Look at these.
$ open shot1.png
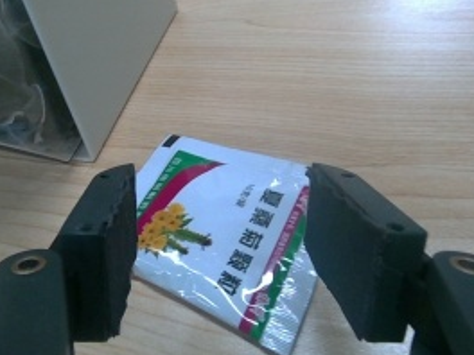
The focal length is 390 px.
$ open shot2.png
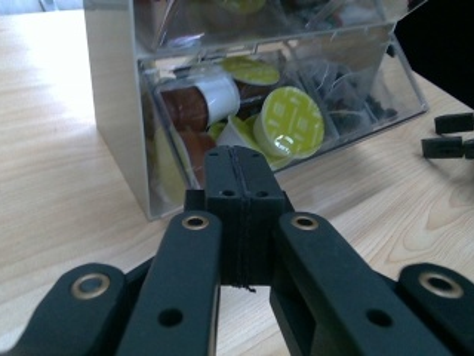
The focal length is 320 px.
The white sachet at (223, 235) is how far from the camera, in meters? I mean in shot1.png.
It's 0.142 m away.

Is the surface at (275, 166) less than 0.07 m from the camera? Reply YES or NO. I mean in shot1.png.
NO

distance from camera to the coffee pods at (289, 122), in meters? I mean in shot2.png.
0.235 m, roughly.

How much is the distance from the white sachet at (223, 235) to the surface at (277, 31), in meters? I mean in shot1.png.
The distance is about 0.129 m.

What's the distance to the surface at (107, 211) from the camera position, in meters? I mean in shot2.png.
0.254 m or so.

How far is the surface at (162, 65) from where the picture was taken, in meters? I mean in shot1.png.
Its depth is about 0.218 m.

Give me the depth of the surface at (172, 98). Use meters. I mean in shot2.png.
The depth is 0.219 m.

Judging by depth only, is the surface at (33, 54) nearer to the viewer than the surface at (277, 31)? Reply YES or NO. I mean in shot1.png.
YES

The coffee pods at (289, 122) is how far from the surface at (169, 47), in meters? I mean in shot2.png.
They're about 0.098 m apart.

